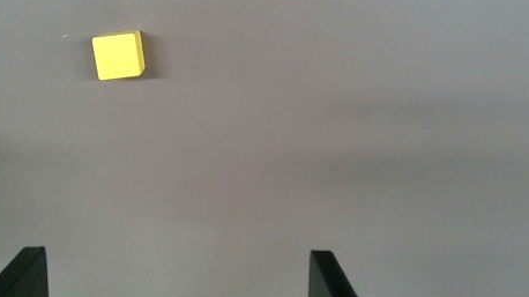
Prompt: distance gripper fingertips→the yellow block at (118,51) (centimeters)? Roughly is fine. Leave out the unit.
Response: 38

